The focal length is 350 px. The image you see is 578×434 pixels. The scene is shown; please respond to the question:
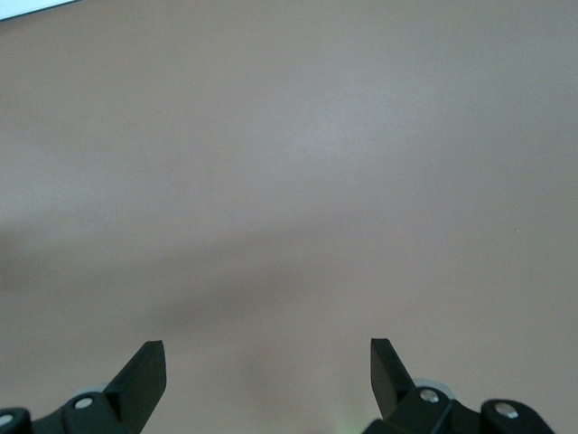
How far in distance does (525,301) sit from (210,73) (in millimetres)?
715

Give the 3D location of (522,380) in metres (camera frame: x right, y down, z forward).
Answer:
(0.450, 0.315, 0.674)

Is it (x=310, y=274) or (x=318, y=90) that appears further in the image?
(x=310, y=274)

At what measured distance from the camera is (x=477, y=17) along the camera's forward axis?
587 millimetres

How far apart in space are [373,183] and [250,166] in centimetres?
22.5

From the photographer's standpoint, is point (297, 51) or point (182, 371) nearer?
point (297, 51)

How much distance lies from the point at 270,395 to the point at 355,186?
44.5 cm

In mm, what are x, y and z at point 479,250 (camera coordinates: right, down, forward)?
(347, 60, 642)

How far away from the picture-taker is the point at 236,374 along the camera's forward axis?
69.2cm

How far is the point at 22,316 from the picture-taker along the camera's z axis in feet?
2.26

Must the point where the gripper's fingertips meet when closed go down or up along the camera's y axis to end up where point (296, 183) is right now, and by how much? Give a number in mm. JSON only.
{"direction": "up", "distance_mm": 122}

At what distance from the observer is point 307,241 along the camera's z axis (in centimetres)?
65.2

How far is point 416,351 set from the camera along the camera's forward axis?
67.3 cm

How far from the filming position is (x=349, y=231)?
646 millimetres

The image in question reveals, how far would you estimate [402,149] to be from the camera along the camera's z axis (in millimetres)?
622

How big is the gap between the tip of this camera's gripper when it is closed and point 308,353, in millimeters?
558

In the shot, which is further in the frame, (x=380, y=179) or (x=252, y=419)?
(x=252, y=419)

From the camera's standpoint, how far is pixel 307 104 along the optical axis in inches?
24.31

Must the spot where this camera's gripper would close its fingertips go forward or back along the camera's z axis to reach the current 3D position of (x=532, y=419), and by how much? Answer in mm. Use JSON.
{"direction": "back", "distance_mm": 71}

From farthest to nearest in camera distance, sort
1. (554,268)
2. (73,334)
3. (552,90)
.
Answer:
(73,334)
(554,268)
(552,90)

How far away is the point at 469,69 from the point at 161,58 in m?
0.54

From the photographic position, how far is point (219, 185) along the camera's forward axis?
64.3 cm

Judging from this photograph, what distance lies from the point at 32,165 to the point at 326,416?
747 millimetres

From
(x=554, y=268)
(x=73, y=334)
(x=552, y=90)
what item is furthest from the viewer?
(x=73, y=334)

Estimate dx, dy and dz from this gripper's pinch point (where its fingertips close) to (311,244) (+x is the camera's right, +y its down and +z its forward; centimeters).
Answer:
(4.8, -1.1, 48.8)

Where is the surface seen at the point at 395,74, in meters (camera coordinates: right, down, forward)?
(0.180, -0.250, 0.605)

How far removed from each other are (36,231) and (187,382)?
41.5 cm
